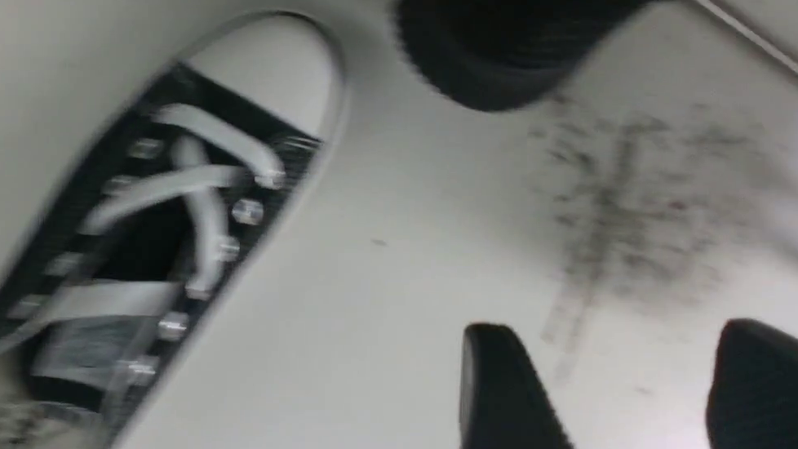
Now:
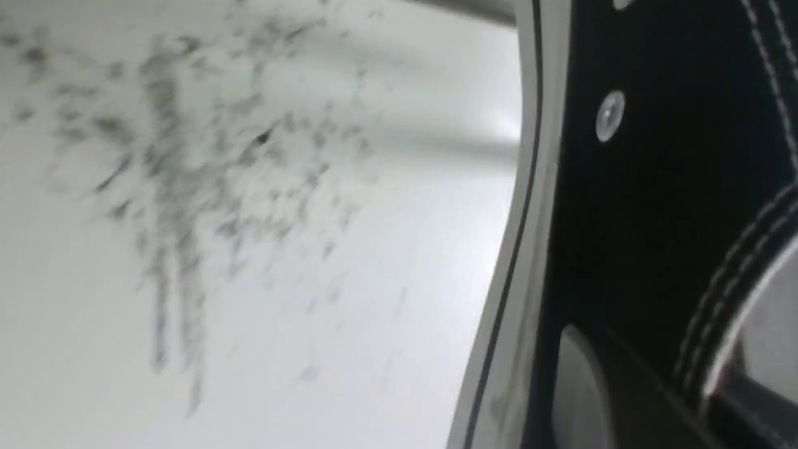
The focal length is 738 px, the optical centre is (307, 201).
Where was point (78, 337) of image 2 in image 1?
[501, 293]
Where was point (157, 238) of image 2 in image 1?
[581, 247]
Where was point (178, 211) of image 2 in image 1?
[601, 233]
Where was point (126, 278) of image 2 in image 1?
[548, 265]
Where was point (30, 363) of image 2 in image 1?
[463, 296]
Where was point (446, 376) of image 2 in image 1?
hidden
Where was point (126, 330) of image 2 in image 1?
[535, 302]
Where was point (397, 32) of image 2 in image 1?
out of view
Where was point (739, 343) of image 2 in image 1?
moved
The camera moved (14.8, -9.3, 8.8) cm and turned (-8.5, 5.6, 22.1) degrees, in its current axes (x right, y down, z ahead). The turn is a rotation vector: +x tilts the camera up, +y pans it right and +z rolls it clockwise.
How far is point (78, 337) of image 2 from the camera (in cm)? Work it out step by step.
In image 1: (501, 293)
Lens distortion: small
Corrected for the turn = (501, 293) rotated by (8.5, -5.6, -22.1) degrees = (426, 121)
Parallax in x = 426 - 78 = 348 px
Pixels from centre = 426 - 307 = 119 px
Depth = (focal length * move right - pixels from centre * move ahead) / parallax = (738 * 14.8 - 119 * 8.8) / 348 = (10922.4 - 1047.2) / 348 = 9875.2 / 348 = 28.4 cm
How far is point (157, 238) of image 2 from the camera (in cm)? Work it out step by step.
In image 1: (581, 247)
Lens distortion: small
Corrected for the turn = (581, 247) rotated by (8.5, -5.6, -22.1) degrees = (482, 49)
Parallax in x = 482 - 157 = 325 px
Pixels from centre = 482 - 307 = 175 px
Depth = (focal length * move right - pixels from centre * move ahead) / parallax = (738 * 14.8 - 175 * 8.8) / 325 = (10922.4 - 1540) / 325 = 9382.4 / 325 = 28.9 cm
